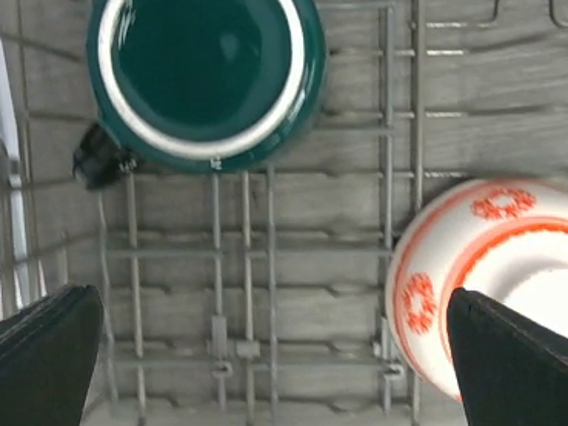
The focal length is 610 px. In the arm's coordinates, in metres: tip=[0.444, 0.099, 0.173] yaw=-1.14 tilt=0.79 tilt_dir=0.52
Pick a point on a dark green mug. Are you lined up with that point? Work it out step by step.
Dark green mug: pixel (208, 39)
Going straight down, the gripper lands at: (301, 236)
Error right in the picture ≈ -0.027 m
Error up in the picture ≈ 0.076 m
Picture right, in the arm's axes = (cos(yaw), sin(yaw)) = (cos(-1.14), sin(-1.14)) = (0.418, -0.909)
Picture up, in the arm's axes = (-sin(yaw), cos(yaw)) = (0.909, 0.418)
Move = error right × picture right + error up × picture up = -0.027 × (0.418, -0.909) + 0.076 × (0.909, 0.418) = (0.058, 0.056) m
Goal = tip + move = (0.444, 0.099) + (0.058, 0.056) = (0.502, 0.155) m
Distance to move = √(0.058² + 0.056²) = 0.081 m
Lined up (within 0.02 m)? 0.081 ≥ 0.02, so no
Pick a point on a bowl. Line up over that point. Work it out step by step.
Bowl: pixel (519, 242)
Going straight down, the gripper lands at: (301, 236)
Error right in the picture ≈ 0.091 m
Error up in the picture ≈ 0.004 m
Picture right, in the arm's axes = (cos(yaw), sin(yaw)) = (cos(-1.14), sin(-1.14)) = (0.418, -0.909)
Picture up, in the arm's axes = (-sin(yaw), cos(yaw)) = (0.909, 0.418)
Move = error right × picture right + error up × picture up = 0.091 × (0.418, -0.909) + 0.004 × (0.909, 0.418) = (0.042, -0.081) m
Goal = tip + move = (0.444, 0.099) + (0.042, -0.081) = (0.486, 0.018) m
Distance to move = √(0.042² + (-0.081)²) = 0.091 m
Lined up already (within 0.02 m)? 0.091 ≥ 0.02, so no
